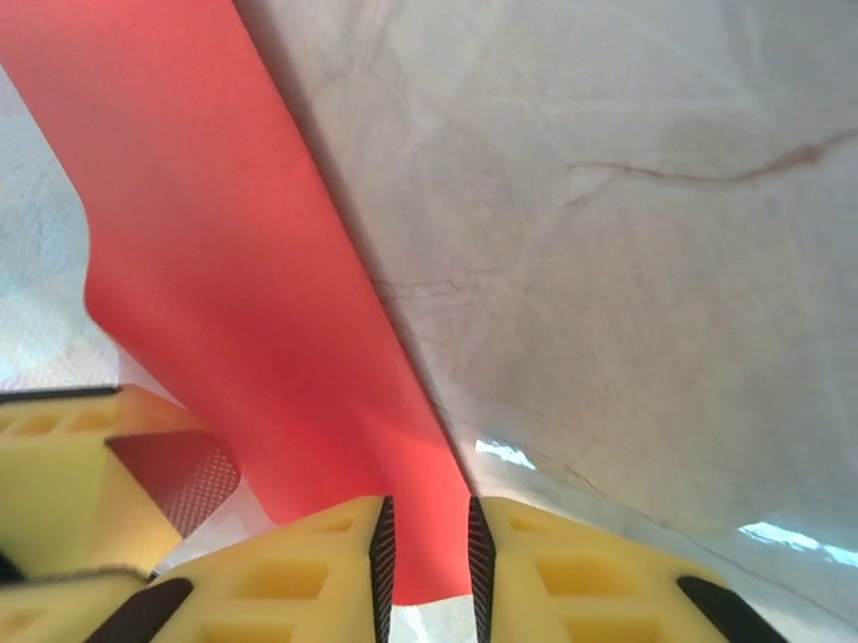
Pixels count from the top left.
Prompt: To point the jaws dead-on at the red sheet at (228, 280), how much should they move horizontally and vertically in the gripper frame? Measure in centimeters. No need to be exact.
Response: Left by 4 cm; up by 3 cm.

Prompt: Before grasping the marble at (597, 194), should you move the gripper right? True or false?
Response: True.

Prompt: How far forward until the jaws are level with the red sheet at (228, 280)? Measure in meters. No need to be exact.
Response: 0.04 m.

